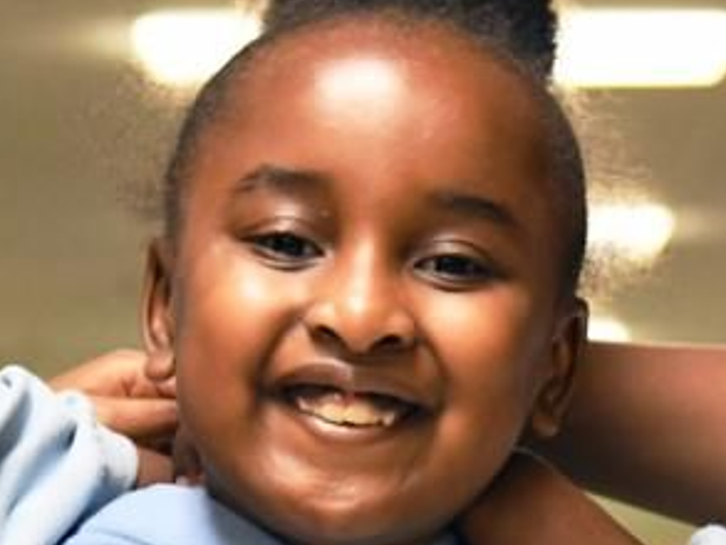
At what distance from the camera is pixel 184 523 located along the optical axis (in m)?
1.69

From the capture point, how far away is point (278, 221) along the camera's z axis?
5.43ft

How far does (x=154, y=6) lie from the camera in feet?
27.7

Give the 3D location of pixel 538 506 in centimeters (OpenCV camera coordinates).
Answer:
(8, 11, 170)

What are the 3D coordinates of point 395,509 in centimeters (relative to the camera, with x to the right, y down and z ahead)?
(1, 11, 163)

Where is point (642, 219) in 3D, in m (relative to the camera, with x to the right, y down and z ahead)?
(0.15, -0.03, 1.97)

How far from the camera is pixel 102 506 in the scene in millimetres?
1768

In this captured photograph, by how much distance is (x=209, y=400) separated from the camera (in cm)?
165

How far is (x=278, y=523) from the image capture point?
166cm

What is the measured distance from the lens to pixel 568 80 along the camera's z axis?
194 cm

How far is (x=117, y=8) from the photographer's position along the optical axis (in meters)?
8.54

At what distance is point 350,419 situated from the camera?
5.32 feet
